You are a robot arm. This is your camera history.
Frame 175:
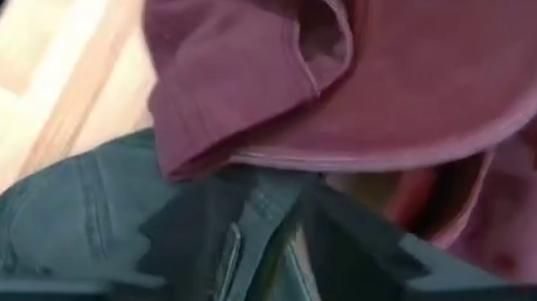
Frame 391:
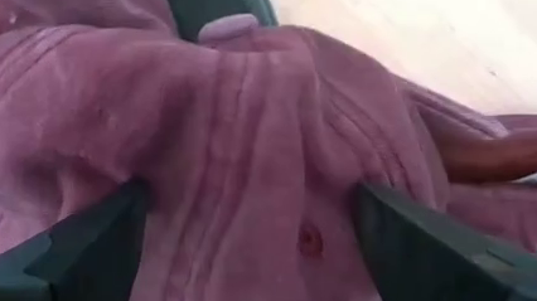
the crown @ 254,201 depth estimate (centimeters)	10.6
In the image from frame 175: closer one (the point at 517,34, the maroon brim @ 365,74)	point at 517,34
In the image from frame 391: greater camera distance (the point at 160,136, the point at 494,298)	point at 160,136
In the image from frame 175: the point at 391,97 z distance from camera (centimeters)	18.3
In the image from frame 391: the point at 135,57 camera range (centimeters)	10.0
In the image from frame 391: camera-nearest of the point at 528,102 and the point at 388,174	point at 388,174
